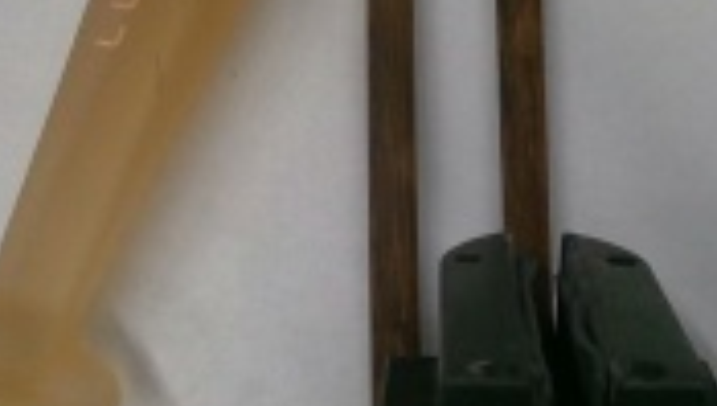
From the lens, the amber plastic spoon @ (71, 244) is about 107 millimetres away.
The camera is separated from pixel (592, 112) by 119 millimetres.
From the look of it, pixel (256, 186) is 120 millimetres from the camera.
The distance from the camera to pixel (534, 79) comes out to 121 millimetres.
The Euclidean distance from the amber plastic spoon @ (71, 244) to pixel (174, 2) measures 32 millimetres.
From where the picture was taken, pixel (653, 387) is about 67 millimetres away.
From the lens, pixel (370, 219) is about 116 millimetres away.
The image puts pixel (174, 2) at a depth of 113 millimetres.
